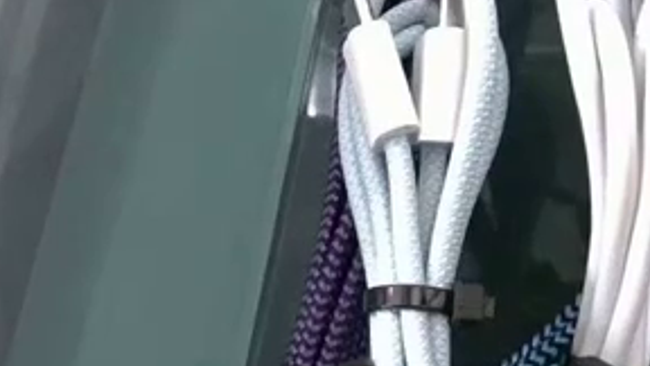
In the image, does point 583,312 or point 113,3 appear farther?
point 113,3

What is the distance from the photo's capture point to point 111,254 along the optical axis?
184mm

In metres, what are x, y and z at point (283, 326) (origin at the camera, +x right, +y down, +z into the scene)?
(-0.009, 0.032, 0.162)

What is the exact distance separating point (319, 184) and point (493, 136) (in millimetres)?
63

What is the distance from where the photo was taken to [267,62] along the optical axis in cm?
17.5

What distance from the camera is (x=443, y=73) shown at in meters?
0.109

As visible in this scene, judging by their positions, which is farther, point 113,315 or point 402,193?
point 113,315

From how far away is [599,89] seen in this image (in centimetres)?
10.3

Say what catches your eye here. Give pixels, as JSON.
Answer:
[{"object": "purple braided cable", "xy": [335, 283]}, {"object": "smooth white cable", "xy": [621, 172]}, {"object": "pale braided white cable", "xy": [411, 308]}]

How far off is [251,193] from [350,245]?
5.1 centimetres

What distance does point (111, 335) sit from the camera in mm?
180

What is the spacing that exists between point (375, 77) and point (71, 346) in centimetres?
11.8

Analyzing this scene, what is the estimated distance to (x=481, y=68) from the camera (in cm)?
10.6

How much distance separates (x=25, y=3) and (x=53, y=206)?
0.052 m

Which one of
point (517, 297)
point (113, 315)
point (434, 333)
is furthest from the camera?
point (113, 315)

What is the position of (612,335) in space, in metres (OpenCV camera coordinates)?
(0.041, 0.022, 0.102)

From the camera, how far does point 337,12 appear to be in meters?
0.169

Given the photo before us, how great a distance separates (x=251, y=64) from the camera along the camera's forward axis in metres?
0.177
